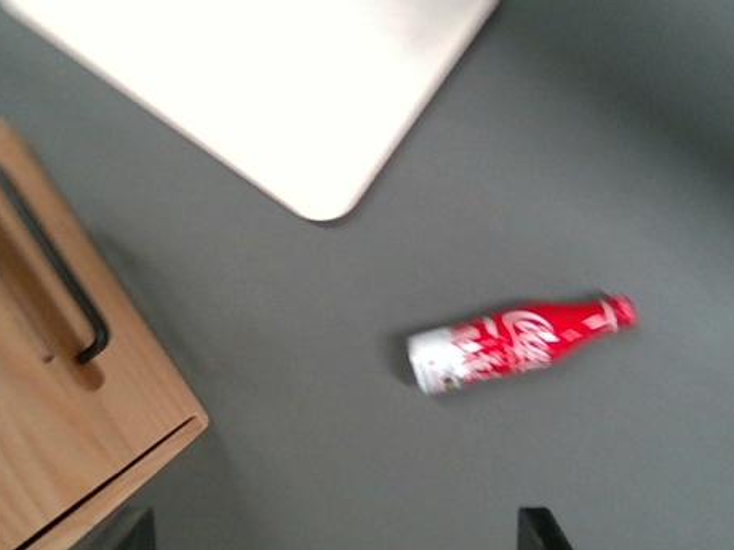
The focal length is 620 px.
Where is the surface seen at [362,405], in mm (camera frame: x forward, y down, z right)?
(564, 120, -4)

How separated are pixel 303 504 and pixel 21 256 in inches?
12.87

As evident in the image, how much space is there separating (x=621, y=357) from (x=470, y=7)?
1.074 feet

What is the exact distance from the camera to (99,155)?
565 mm

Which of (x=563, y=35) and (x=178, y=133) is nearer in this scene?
(x=563, y=35)

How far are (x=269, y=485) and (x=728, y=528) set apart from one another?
425 millimetres

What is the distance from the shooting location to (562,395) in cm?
54.7

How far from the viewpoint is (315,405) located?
0.568 m

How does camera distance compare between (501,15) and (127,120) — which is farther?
(127,120)

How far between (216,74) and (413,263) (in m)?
0.239

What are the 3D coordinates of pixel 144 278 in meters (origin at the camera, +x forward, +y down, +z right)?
(0.572, 0.004, -0.206)

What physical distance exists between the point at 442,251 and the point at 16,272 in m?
0.337

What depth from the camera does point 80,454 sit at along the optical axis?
15.67 inches

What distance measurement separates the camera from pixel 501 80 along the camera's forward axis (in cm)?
52.9

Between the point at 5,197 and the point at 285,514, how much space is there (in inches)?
14.51

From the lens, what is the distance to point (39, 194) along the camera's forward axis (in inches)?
21.26

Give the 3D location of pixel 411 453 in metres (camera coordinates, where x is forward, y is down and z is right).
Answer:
(0.563, 0.165, 0.042)

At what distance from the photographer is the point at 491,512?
0.561 m

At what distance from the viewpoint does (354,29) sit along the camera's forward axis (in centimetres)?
53.5

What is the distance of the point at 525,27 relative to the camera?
0.524 metres

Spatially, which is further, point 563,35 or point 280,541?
point 280,541
